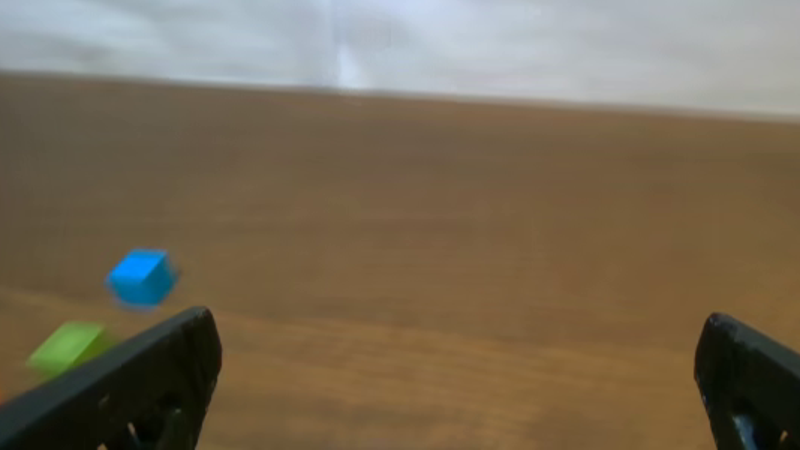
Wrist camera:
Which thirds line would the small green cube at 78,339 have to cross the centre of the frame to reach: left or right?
right
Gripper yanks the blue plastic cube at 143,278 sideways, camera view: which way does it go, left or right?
right
